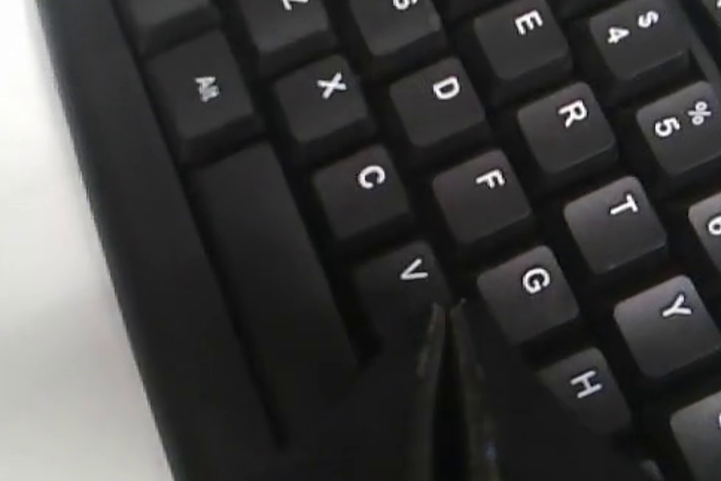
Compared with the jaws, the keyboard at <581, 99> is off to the right.
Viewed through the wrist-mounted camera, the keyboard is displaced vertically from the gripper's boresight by 0.04 meters up.
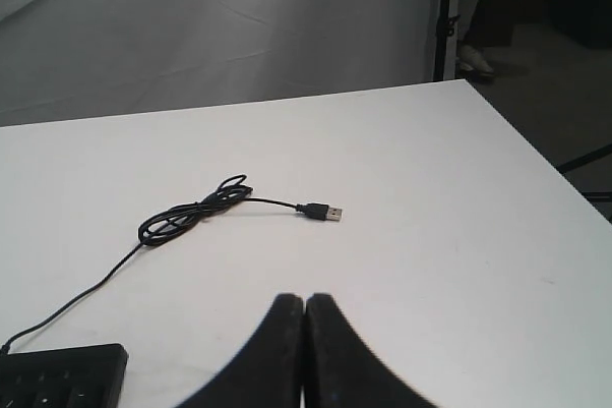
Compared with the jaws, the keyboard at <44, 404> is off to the left.
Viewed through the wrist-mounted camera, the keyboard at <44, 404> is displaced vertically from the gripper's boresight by 0.11 meters down.
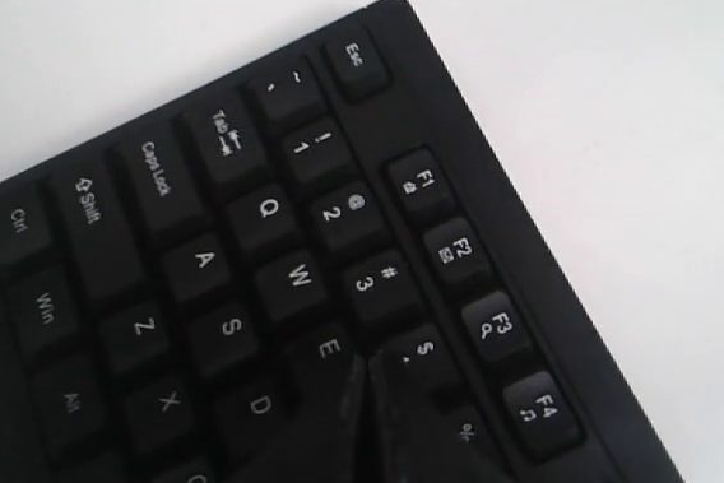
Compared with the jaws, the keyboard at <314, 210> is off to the left.
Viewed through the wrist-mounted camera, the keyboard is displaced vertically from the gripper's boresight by 0.03 meters up.
